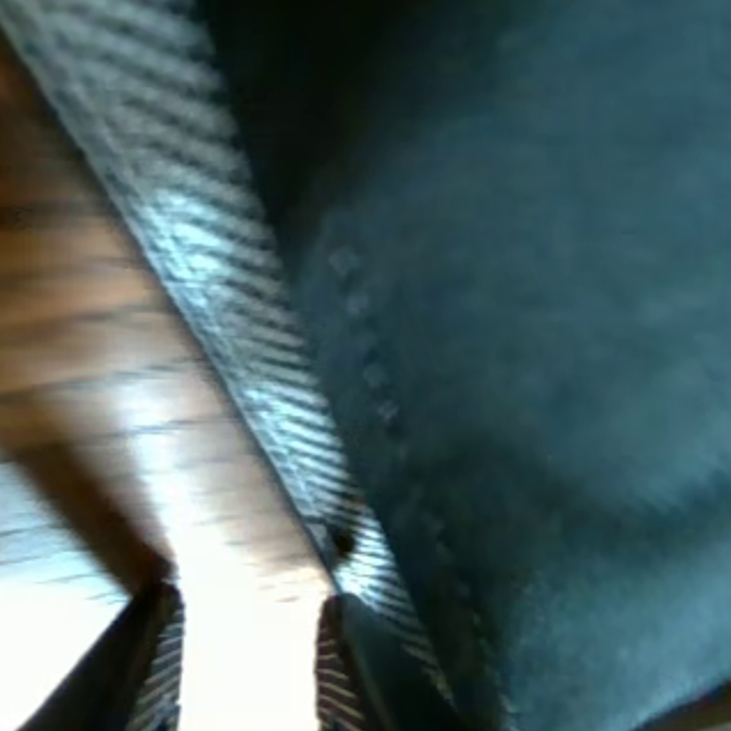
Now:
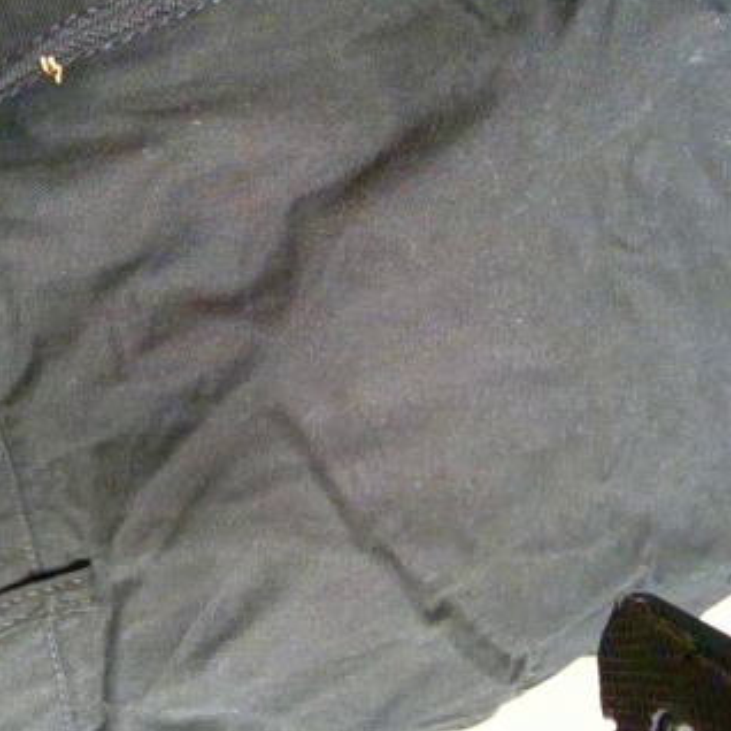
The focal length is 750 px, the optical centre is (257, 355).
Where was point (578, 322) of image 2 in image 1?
out of view
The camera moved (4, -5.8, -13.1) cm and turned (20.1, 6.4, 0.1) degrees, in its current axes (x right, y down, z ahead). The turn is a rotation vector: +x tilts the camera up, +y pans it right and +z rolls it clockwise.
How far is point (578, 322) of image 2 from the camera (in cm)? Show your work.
Same point in image 1: out of view, so can't triangulate
Estimated depth ≈ 20.4 cm
